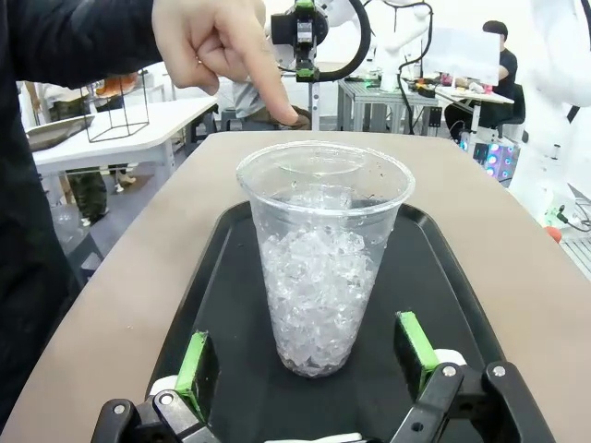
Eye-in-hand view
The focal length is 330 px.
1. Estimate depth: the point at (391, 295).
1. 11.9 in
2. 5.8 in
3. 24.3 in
1. 11.9 in
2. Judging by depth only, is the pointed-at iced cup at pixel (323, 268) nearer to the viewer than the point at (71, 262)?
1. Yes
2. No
1. Yes
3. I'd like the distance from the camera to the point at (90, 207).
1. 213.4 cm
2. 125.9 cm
1. 213.4 cm
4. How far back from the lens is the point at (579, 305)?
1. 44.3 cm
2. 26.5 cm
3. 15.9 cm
2. 26.5 cm
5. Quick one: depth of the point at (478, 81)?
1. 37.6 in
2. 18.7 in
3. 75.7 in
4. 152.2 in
3. 75.7 in
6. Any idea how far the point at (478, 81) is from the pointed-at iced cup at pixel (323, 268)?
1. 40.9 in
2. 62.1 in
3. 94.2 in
3. 94.2 in
